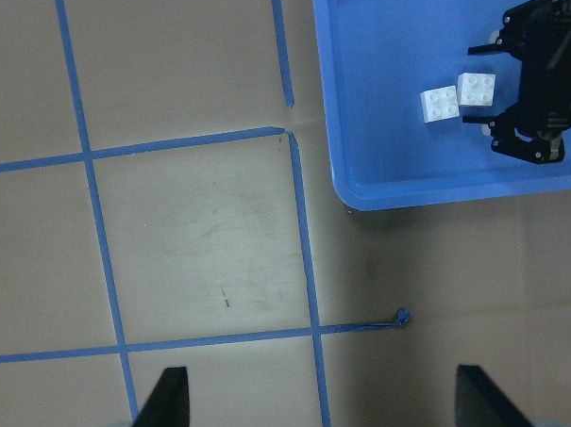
Please report the distance between the lens and the point at 267,70. I need it in millimeters. A rough figure will do.
Around 485 mm
Q: distance between the point at 111,273 and the point at 267,70, in millimeters? A rough figure will do.
Around 304 mm
Say the depth of the point at 453,294. I need it in millimeters. A rough figure will do.
Around 504 mm
Verify: the point at 111,273 has smaller depth from the camera than the point at 458,374.
No
What's the z-distance of the point at 162,41 from the camera, in millimeters? A rough figure will do.
Around 490 mm
From this vantage point, how far off is the point at 425,253, in millimeters? A rough figure will do.
Around 499 mm
Checking: how far is the point at 404,8 from my camera right now, in millimeters? A rough figure will do.
Around 462 mm
